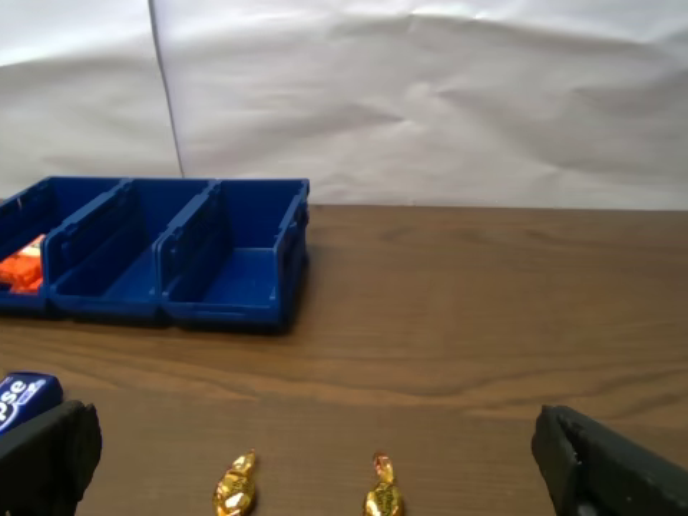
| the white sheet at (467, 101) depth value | 0.526 m |
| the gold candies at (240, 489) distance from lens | 0.260 m |
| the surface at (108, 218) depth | 0.440 m |
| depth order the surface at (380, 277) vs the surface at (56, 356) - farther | The surface at (380, 277) |
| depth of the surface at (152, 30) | 0.517 m |
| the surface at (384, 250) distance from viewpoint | 0.521 m |
